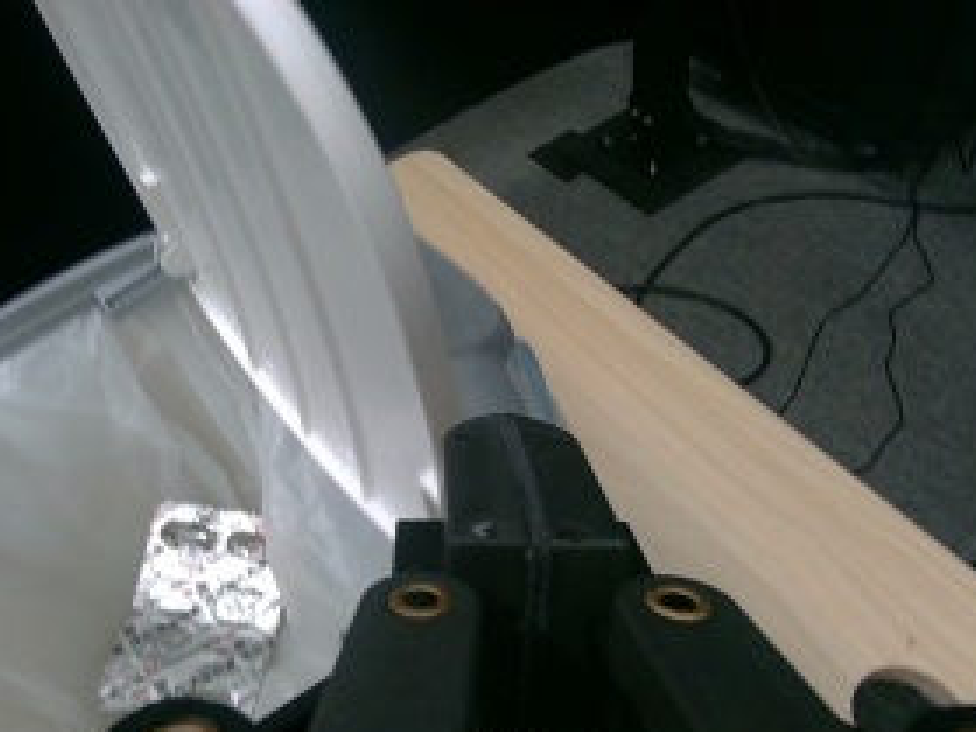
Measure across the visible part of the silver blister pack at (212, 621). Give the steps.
True size ≈ 5.8 cm
Edge pixels: (135, 597), (275, 642)
Size in pixels = √((275 − 135)² + (642 − 597)²) = 147 px
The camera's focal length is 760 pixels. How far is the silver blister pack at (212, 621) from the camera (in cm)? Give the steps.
Distance = focal length × true size ÷ size in pixels = 760 × 5.8 ÷ 147 = 30.0 cm
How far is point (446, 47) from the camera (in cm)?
152.6
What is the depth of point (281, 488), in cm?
25.5
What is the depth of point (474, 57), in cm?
157.7
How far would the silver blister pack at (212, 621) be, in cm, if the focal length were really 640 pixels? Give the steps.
Distance = focal length × true size ÷ size in pixels = 640 × 5.8 ÷ 147 = 25.3 cm
